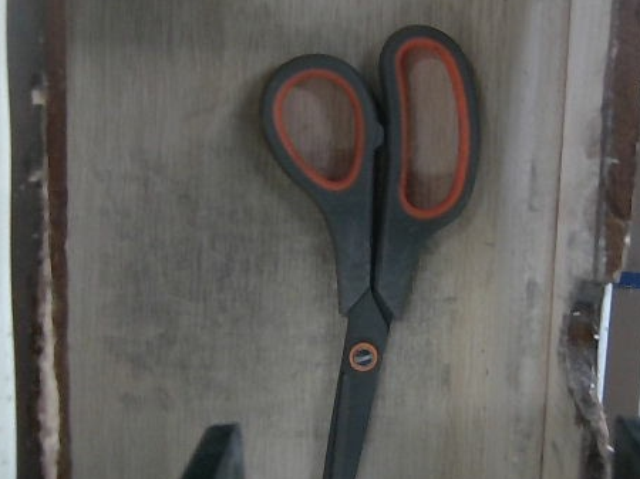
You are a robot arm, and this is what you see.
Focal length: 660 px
### What is the depth value of the surface at [457, 275] (centimeters)? Format: JSON
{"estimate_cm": 25}

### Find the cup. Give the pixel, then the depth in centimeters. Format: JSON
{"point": null, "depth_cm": null}

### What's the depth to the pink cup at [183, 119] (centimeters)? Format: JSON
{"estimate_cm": null}

